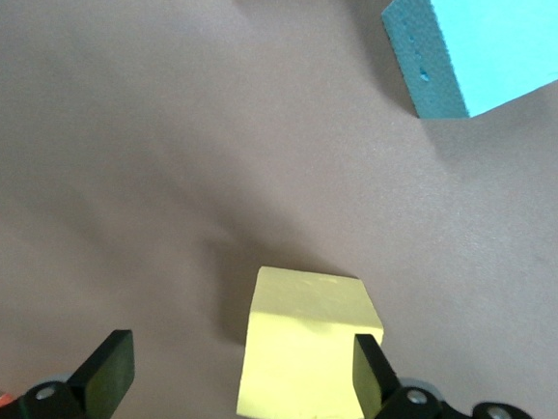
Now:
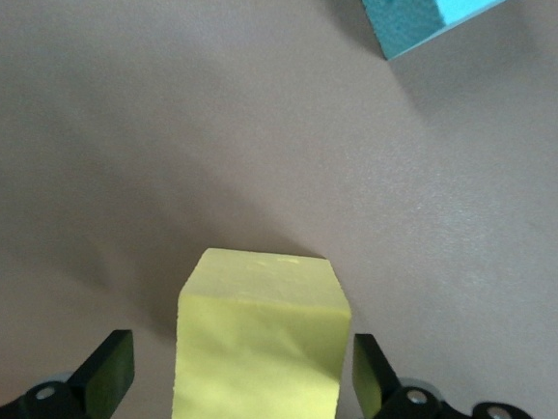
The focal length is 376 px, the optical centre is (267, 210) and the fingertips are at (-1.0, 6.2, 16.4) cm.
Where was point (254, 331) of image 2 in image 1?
[306, 341]
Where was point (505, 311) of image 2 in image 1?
[510, 328]
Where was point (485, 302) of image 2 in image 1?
[492, 320]
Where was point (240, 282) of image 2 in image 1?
[294, 300]
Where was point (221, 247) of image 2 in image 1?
[272, 266]
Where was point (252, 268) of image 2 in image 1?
[300, 287]
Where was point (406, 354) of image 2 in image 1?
[423, 361]
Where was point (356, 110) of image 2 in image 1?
[391, 158]
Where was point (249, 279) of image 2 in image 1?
[300, 297]
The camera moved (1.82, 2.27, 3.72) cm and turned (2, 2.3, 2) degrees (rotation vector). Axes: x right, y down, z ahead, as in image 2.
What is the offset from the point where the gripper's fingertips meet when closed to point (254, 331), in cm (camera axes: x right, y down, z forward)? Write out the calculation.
Match in image 1: (306, 341)
Lens distortion: small
With the camera's turn undone = (306, 341) rotated by (-2, -2.3, -2) degrees = (296, 354)
Disparity in x = 296 - 254 = 42 px
Pixels from centre = 296 - 267 = 29 px
Depth = (focal length · move right - pixels from centre · move ahead) / disparity = (376 · 1.82 - 29 · 3.72) / 42 = (684.32 - 107.88) / 42 = 576.44 / 42 = 13.7 cm
Right of the camera = (x - centre x) · depth / focal length = (254 - 267) · 13.7 / 376 = -0.5 cm
Down from the camera = (y - centre y) · depth / focal length = (331 - 210) · 13.7 / 376 = 4.4 cm
Offset = (right, down, depth) - fingertips = (-0.5, 4.4, 13.7) - (-1.0, 6.2, 16.4) = (0.5, -1.8, -2.7) cm
Between the fingers? no
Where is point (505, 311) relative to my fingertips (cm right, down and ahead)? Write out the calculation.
Match in image 1: (510, 328)
Lens distortion: small
With the camera's turn undone = (510, 328) rotated by (-2, -2.3, -2) degrees = (496, 331)
Disparity in y = 331 - 311 = 20 px
Pixels from centre = 331 - 210 = 121 px
Depth = (focal length · move down - pixels from centre · move ahead) / disparity = (376 · 2.27 - 121 · 3.72) / 20 = (853.52 - 450.12) / 20 = 403.4 / 20 = 20.2 cm
Right of the camera ≈ 13.0 cm
Down from the camera ≈ 5.5 cm
Offset = (right, down, depth) - fingertips = (13.0, 5.5, 20.2) - (-1.0, 6.2, 16.4) = (14.0, -0.7, 3.8) cm
Between the fingers? no
